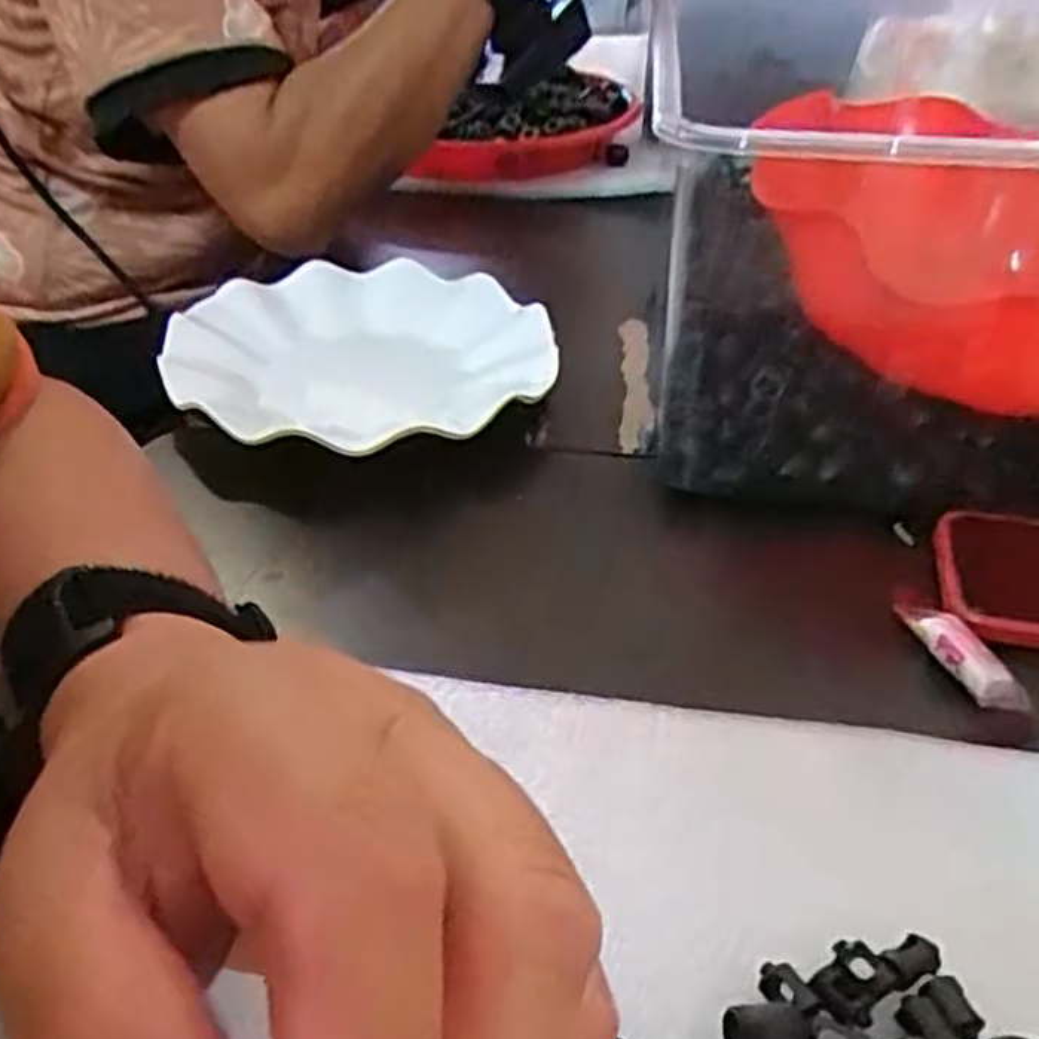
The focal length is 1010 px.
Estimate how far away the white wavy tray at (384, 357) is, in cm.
49.2
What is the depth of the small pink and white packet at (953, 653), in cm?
33.7
